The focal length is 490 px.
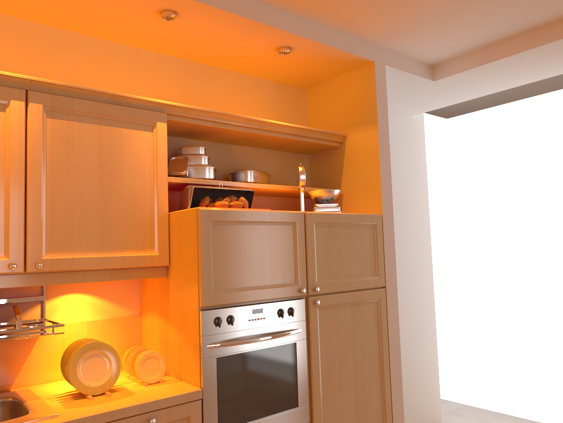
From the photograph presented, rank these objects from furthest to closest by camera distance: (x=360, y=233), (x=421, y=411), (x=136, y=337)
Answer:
(x=421, y=411) → (x=360, y=233) → (x=136, y=337)

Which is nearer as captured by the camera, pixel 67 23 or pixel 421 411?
pixel 67 23

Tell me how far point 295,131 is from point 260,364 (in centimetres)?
131

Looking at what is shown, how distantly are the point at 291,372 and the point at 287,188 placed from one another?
100 cm

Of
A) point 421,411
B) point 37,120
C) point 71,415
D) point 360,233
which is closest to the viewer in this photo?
point 71,415

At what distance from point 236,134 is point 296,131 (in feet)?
1.21

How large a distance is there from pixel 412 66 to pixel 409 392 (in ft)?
7.93

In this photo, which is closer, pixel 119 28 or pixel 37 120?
pixel 37 120

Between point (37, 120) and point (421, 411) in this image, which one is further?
point (421, 411)

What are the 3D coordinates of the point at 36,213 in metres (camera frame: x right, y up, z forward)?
(-0.95, -0.01, 1.89)

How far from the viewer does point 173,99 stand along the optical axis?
8.81 feet

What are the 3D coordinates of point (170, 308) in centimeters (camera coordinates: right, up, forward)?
(-51, -44, 222)

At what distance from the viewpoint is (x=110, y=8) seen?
216cm

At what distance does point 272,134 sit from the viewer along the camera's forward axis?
2728mm

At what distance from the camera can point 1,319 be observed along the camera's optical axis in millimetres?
2077

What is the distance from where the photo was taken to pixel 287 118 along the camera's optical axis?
3.21 m

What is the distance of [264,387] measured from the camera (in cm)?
219

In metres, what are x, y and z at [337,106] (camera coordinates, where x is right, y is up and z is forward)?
(0.36, 0.67, 3.11)

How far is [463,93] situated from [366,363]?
209 cm

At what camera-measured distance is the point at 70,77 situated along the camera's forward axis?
2343 millimetres

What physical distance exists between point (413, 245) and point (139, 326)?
7.74 ft

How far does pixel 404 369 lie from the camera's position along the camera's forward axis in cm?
376

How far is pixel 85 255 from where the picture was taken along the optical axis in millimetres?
2001
